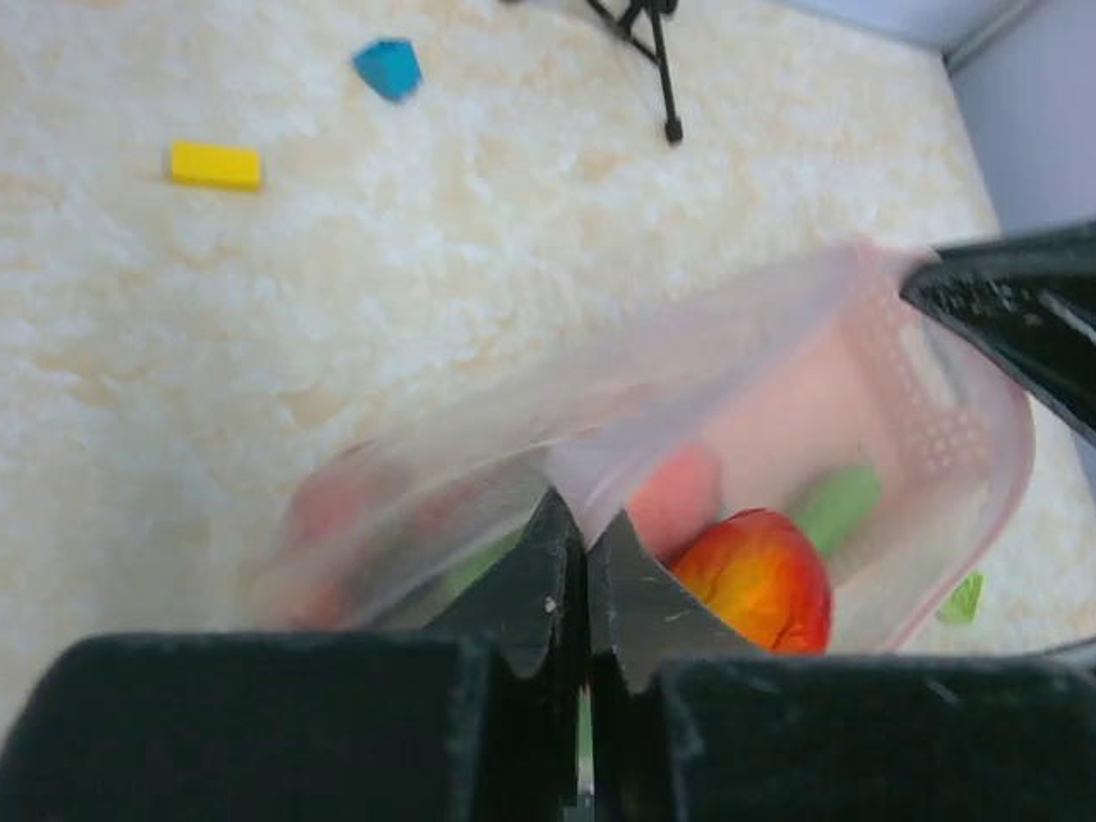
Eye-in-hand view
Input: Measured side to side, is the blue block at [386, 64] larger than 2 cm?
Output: Yes.
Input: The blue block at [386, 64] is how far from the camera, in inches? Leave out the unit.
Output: 20.6
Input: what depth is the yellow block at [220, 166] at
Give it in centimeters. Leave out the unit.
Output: 46.0
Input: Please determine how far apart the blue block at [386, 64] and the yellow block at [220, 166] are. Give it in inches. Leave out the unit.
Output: 5.6
